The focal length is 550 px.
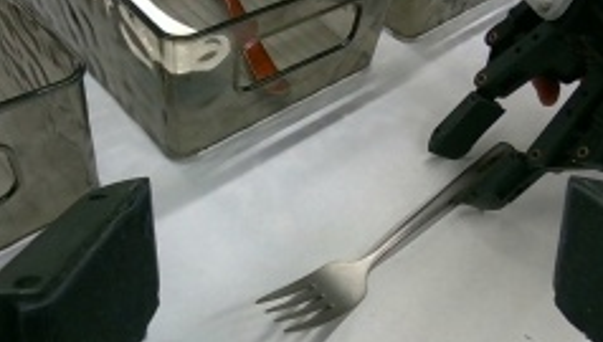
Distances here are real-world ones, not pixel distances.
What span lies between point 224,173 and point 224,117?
2.8 cm

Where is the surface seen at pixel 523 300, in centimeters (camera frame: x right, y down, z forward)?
(10.5, 6.1, 25.6)

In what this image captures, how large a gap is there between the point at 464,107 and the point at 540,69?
41 mm

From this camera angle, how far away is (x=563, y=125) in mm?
236

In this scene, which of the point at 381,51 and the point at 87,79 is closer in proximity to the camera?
the point at 87,79

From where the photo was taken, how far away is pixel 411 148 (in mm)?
310

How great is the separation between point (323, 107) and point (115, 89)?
4.49 inches

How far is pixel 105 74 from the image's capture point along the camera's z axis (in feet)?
0.96

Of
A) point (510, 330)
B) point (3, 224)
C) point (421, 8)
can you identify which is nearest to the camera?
point (3, 224)

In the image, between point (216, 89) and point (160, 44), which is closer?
point (160, 44)

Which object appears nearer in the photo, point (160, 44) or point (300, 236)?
point (160, 44)

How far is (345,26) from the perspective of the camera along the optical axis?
0.35m

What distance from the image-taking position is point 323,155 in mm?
296

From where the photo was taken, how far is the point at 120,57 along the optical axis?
263 mm

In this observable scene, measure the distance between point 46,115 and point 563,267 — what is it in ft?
0.58

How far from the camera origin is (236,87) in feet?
0.87

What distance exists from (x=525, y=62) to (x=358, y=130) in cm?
9.6

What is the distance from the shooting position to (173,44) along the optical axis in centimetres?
22.3

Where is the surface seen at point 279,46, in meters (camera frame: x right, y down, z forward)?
(-0.013, -0.078, 0.346)

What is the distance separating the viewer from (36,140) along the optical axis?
20.4 cm

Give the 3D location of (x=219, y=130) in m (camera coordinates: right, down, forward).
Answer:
(-0.041, -0.021, 0.280)

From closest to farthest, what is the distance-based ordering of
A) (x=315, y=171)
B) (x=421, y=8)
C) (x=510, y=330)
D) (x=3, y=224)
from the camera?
(x=3, y=224)
(x=510, y=330)
(x=315, y=171)
(x=421, y=8)

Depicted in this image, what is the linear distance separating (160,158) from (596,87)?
0.20 metres
